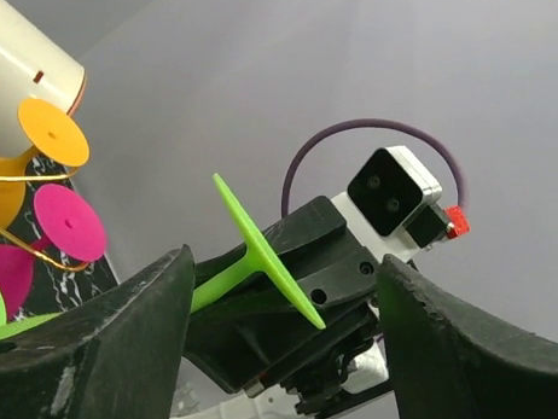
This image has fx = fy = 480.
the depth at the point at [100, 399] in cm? 7.7 cm
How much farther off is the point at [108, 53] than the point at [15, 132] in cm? 39.3 cm
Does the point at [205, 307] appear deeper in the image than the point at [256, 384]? no
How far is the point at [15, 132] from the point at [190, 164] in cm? 36.3 cm
